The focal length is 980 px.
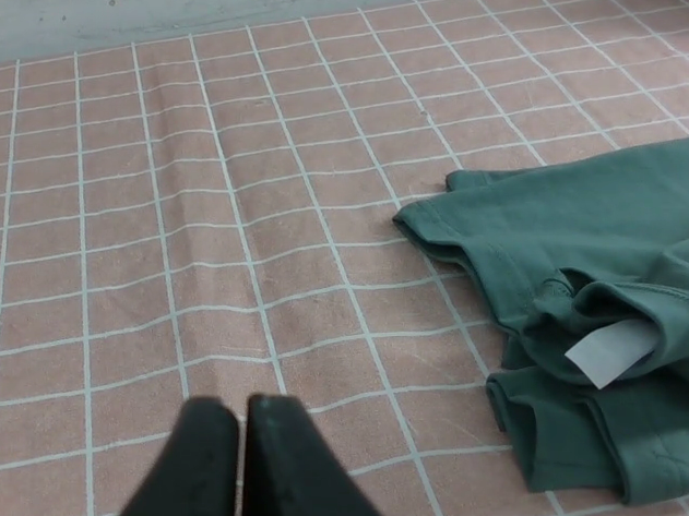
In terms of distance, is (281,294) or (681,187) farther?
(681,187)

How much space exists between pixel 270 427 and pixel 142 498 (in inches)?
0.80

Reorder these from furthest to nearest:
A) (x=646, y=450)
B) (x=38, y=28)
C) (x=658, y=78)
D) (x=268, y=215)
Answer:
(x=38, y=28) > (x=658, y=78) > (x=268, y=215) > (x=646, y=450)

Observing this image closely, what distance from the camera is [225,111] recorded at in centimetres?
69.9

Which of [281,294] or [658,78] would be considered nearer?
[281,294]

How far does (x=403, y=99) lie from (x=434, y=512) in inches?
14.19

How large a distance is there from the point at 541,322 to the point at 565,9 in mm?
437

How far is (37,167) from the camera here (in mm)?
648

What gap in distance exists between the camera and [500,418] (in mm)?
452

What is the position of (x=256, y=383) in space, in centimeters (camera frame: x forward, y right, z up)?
(47.3, -4.2, -6.0)

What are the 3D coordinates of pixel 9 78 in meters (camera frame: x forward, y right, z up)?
(0.761, -0.267, 0.144)

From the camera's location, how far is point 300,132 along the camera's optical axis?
2.202 feet

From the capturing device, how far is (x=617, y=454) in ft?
1.355

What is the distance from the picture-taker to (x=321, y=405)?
0.465 m

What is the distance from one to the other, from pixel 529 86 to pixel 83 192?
31.9cm

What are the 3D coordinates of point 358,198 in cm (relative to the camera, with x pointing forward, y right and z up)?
(60.1, 0.8, 3.6)

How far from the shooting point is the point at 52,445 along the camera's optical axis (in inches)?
17.53

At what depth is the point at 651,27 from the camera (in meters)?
0.777

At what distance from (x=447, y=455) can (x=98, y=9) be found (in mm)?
527

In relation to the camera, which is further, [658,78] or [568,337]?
[658,78]

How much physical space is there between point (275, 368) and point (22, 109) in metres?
0.355

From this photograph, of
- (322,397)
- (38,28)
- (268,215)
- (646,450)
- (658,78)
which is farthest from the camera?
(38,28)

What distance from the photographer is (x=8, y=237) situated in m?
0.583
